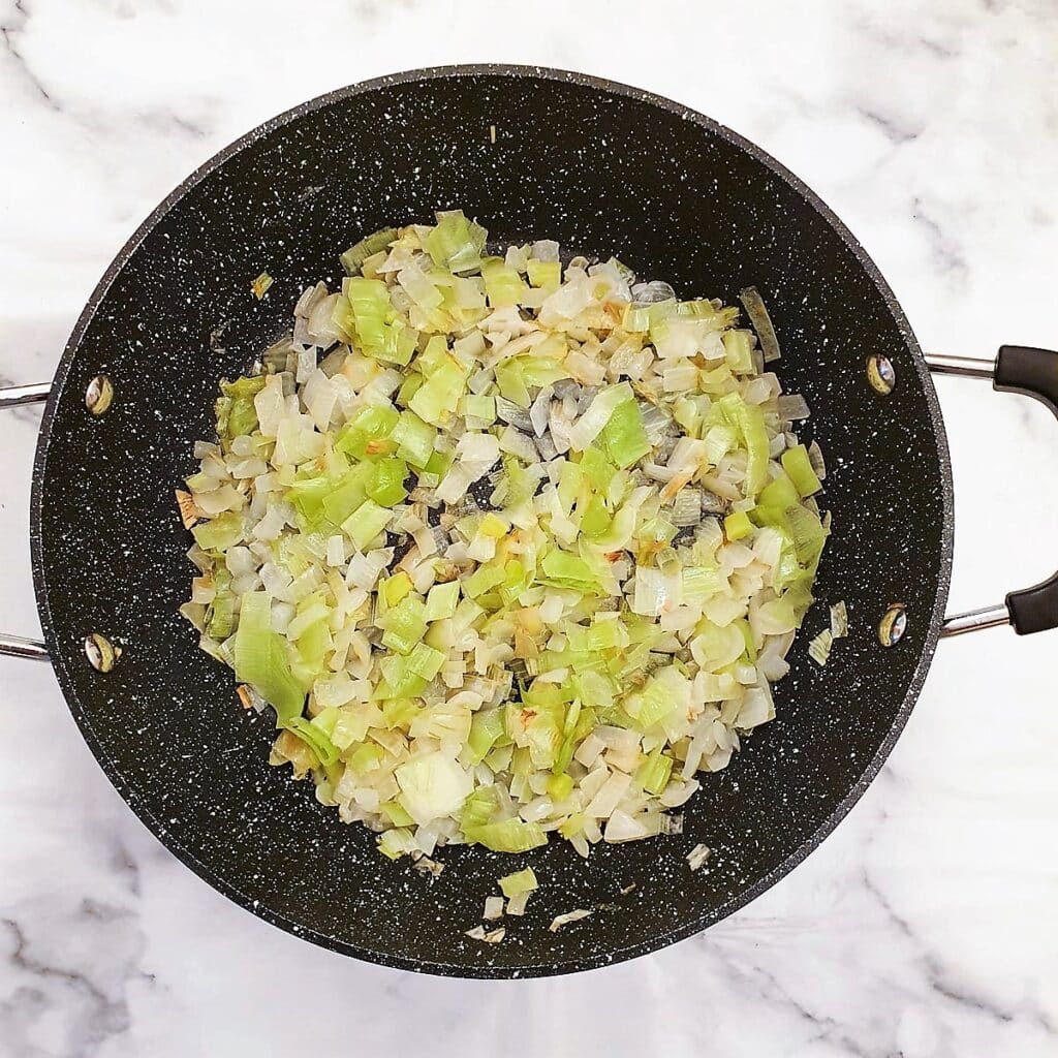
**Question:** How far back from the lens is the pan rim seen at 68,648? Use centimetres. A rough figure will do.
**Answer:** 51cm

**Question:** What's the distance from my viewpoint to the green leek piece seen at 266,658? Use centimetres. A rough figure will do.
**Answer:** 54cm

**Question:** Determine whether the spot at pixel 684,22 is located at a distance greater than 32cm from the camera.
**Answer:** yep

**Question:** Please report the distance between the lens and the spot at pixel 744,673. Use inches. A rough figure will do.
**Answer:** 21in

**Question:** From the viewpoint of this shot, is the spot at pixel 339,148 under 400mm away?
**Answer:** nope

